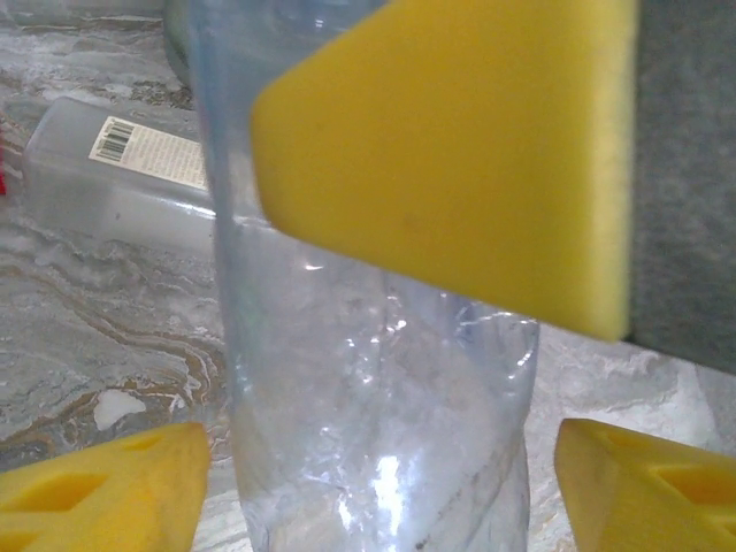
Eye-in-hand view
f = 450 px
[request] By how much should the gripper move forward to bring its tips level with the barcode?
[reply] roughly 0.159 m
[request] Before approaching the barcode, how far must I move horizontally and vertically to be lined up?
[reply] left by 0.134 m / up by 0.033 m
